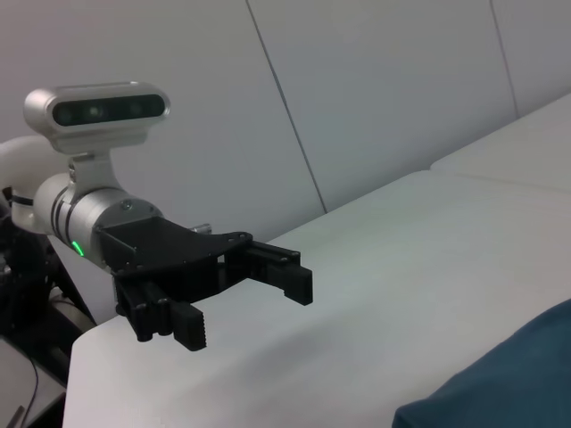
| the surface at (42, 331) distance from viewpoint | 184.2 centimetres |
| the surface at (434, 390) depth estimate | 39.1 centimetres |
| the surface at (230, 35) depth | 80.0 centimetres |
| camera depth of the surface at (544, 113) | 89.7 centimetres |
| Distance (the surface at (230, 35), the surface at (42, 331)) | 144.1 centimetres |
